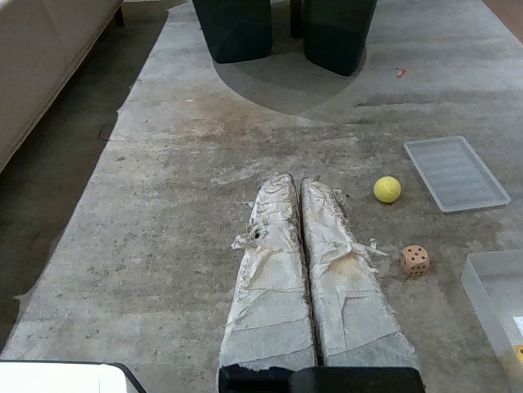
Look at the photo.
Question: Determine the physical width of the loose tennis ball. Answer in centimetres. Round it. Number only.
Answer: 7

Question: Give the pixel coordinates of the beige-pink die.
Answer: column 415, row 259

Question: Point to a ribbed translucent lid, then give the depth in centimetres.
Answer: column 455, row 173, 102cm

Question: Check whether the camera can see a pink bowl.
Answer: No.

